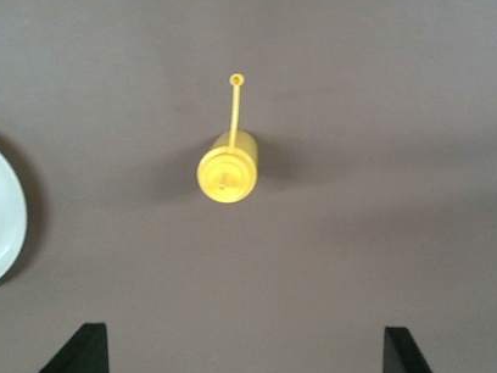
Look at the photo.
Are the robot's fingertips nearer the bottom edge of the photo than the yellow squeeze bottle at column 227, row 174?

yes

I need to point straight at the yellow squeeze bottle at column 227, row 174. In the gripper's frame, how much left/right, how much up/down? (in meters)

left: 0.030m / up: 0.028m

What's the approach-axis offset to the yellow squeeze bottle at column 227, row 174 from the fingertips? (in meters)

0.214m

